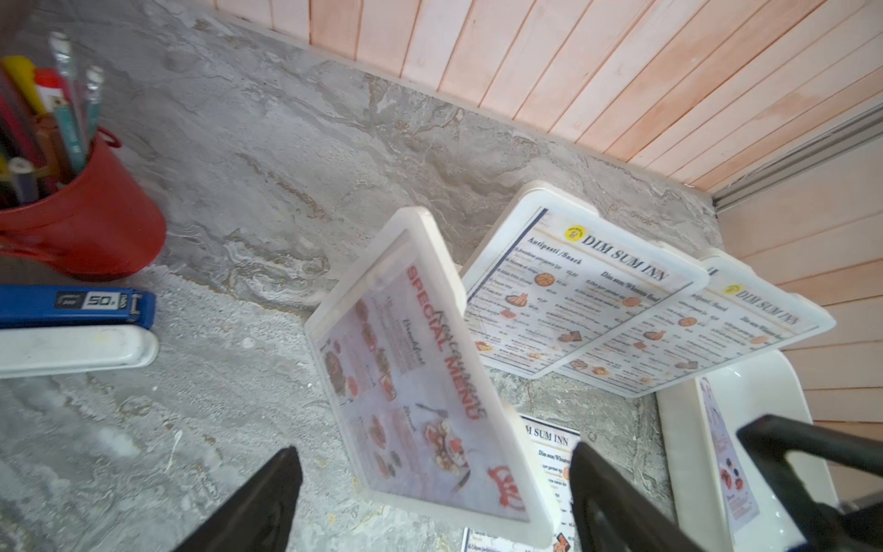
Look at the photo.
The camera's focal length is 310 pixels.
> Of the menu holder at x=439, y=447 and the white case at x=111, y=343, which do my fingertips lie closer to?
the menu holder
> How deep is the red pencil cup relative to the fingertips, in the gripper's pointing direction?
15.5 cm
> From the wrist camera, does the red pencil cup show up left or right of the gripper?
left
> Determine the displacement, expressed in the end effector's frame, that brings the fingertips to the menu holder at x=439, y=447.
right 0.4 cm, then down 7.7 cm, then forward 6.0 cm
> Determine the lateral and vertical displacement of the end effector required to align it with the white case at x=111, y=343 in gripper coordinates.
left 24.7 cm, then down 5.9 cm
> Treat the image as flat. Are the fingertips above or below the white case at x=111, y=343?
below
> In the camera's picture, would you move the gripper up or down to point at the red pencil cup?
up
